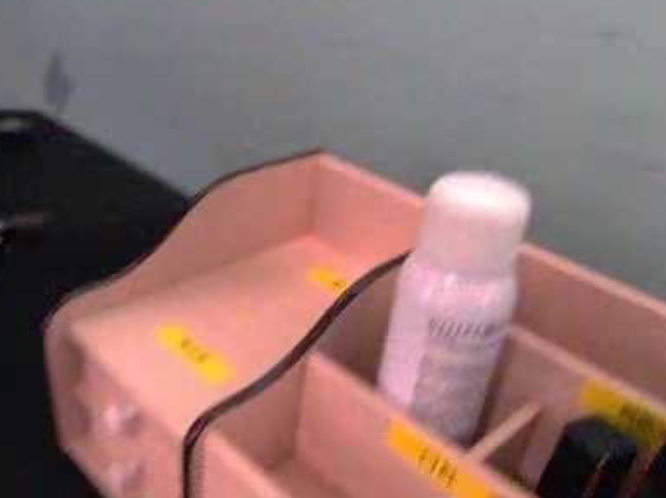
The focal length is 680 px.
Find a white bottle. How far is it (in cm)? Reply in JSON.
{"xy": [458, 283], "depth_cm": 24.2}
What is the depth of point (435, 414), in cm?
26.7
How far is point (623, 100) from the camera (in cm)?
35.7
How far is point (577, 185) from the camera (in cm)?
39.1
